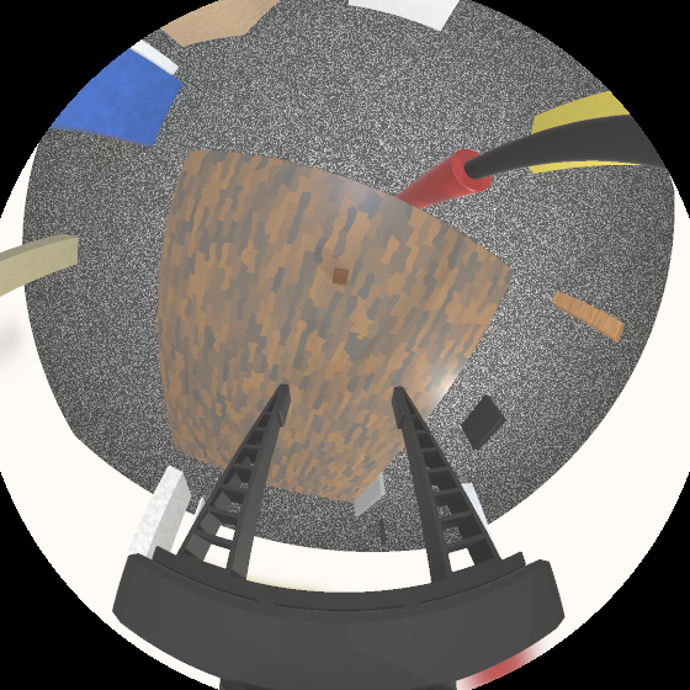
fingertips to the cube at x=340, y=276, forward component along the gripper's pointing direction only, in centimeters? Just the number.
29.0
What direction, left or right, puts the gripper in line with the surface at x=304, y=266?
left
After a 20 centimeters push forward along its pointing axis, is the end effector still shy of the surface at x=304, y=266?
yes
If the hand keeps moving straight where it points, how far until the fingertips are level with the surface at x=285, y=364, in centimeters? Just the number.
30.9
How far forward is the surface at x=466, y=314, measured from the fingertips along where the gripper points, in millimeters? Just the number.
315
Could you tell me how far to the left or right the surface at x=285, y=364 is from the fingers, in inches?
5.0 to the left
